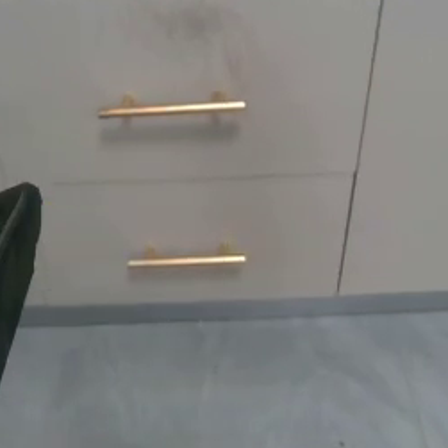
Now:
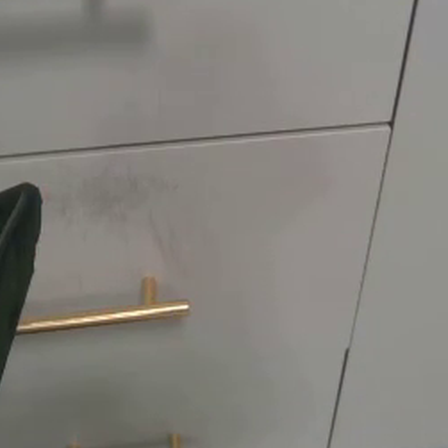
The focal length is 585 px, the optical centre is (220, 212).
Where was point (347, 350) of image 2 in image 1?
[353, 180]
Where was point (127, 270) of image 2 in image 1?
[205, 82]
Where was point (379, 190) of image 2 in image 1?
[373, 35]
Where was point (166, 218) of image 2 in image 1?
[234, 42]
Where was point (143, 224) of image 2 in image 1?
[219, 45]
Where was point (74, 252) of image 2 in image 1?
[173, 63]
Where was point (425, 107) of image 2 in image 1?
out of view
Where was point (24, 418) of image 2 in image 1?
[121, 212]
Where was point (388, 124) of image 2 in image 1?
out of view
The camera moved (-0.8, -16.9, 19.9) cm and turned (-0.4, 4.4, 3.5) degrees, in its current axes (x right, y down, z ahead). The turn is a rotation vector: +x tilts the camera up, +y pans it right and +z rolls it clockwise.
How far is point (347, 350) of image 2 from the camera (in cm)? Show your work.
In image 1: (353, 180)
Lens distortion: small
Without the rotation = (353, 180) rotated by (0.4, -4.4, -3.5) degrees = (304, 170)
Parallax in y = 170 − 350 = -180 px
Pixels from centre = 170 − 212 = -42 px
Depth = (focal length × move down − pixels from centre × move ahead) ÷ parallax = (585 × (-16.9) − (-42) × 19.9) ÷ (-180) = (-9886.5 − (-835.8)) ÷ (-180) = -9050.7 ÷ (-180) = 50.3 cm
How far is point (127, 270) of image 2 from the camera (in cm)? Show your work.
In image 1: (205, 82)
Lens distortion: small
Without the rotation = (205, 82) rotated by (0.4, -4.4, -3.5) degrees = (152, 80)
Parallax in y = 80 − 270 = -190 px
Pixels from centre = 80 − 212 = -132 px
Depth = (focal length × move down − pixels from centre × move ahead) ÷ parallax = (585 × (-16.9) − (-132) × 19.9) ÷ (-190) = (-9886.5 − (-2626.8)) ÷ (-190) = -7259.7 ÷ (-190) = 38.2 cm
